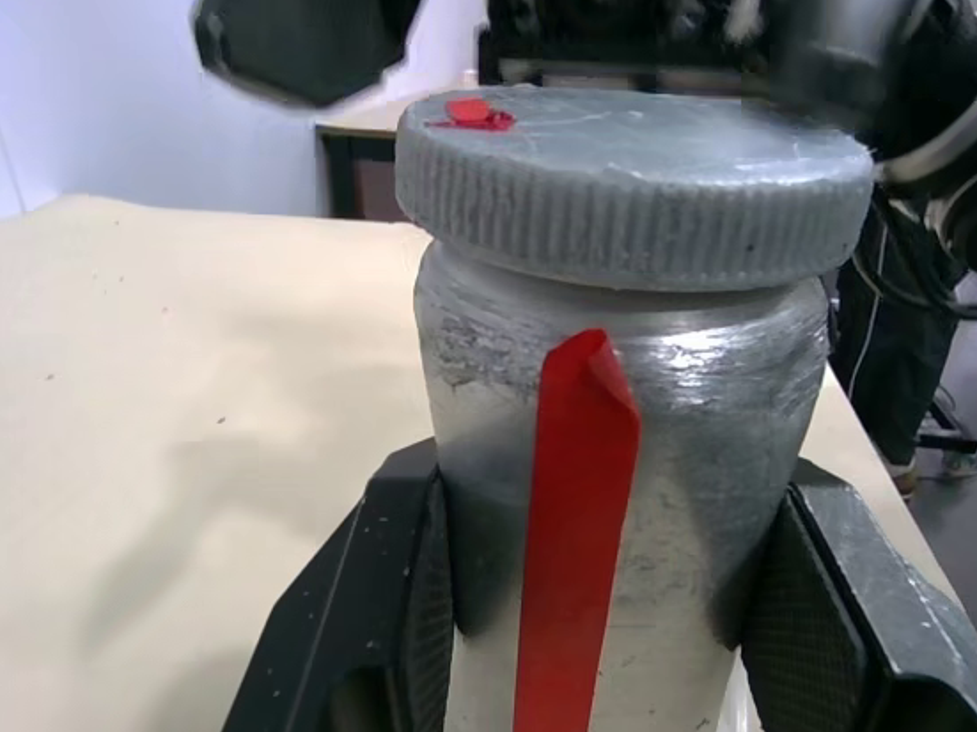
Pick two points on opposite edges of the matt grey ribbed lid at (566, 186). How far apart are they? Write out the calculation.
Real size ~ 4.4 cm
Endpoints: (395, 175), (862, 207)
Size in the image = sqrt((862 - 395)**2 + (207 - 175)**2) = 468 px
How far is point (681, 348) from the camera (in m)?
0.061
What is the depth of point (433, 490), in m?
0.076
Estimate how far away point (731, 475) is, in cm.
6.7
